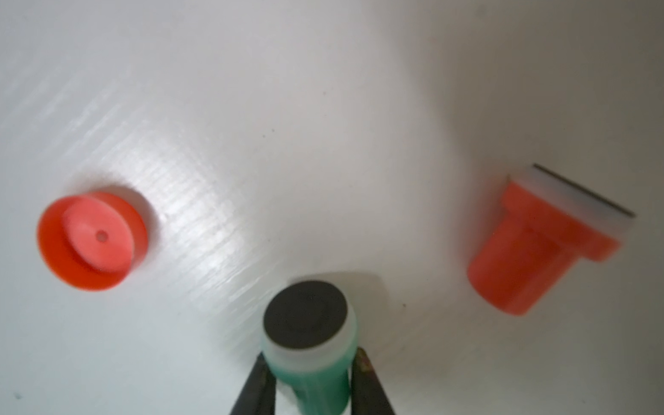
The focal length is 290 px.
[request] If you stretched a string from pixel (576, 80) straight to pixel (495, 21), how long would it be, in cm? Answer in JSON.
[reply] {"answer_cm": 2.9}
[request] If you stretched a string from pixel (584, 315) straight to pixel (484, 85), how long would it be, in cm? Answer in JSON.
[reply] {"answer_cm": 8.5}
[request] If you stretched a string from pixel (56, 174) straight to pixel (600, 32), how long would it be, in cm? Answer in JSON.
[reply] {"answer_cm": 15.6}
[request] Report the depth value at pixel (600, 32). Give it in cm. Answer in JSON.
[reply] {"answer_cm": 8.4}
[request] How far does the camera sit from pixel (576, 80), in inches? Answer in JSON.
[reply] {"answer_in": 3.4}
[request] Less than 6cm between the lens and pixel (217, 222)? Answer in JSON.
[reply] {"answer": false}
